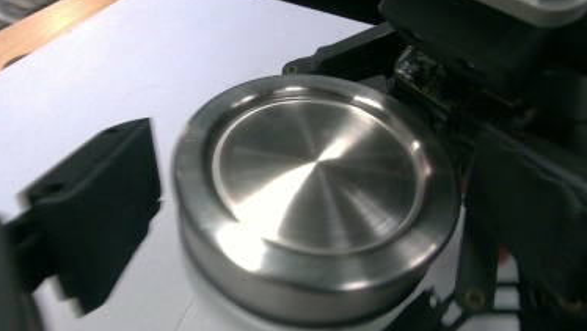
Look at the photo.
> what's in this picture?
A wrist-camera view of a shiny round silver lid between two black gripper fingers, with a white surface below and dark robot hardware behind.
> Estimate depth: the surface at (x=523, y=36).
The surface at (x=523, y=36) is at a depth of 8.1 cm.
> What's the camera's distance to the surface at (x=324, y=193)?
The camera depth at the surface at (x=324, y=193) is 8.1 cm.
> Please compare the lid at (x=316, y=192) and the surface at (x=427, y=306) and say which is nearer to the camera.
Comparing how far the lid at (x=316, y=192) and the surface at (x=427, y=306) are from the camera, the nearer is the lid at (x=316, y=192).
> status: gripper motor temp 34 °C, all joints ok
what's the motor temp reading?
34 °C
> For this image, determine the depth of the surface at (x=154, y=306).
From the lens, the surface at (x=154, y=306) is about 21.4 cm away.
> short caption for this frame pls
Round metal lid between gripper fingers
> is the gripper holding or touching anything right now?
The round metal lid is between the fingers, but I can't tell for sure whether they're gripping it.
